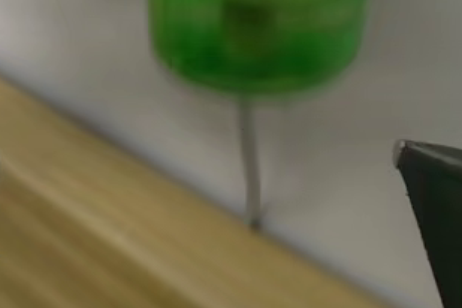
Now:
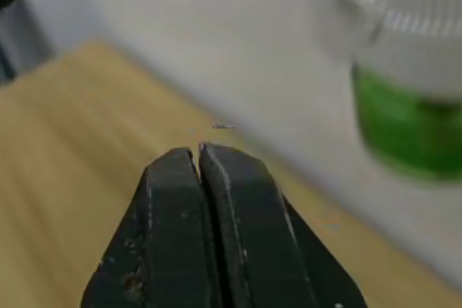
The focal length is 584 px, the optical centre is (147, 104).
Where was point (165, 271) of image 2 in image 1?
on the gripper
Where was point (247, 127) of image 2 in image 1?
out of view
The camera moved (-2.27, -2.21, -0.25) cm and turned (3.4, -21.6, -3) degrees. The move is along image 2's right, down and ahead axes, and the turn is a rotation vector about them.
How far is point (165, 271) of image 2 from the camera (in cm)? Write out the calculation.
Match in image 1: it moves with the camera, so can't triangulate
Depth by eye ≈ 6.6 cm
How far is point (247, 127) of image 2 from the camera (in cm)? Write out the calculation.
Match in image 1: out of view, so can't triangulate
Depth by eye ≈ 51.5 cm
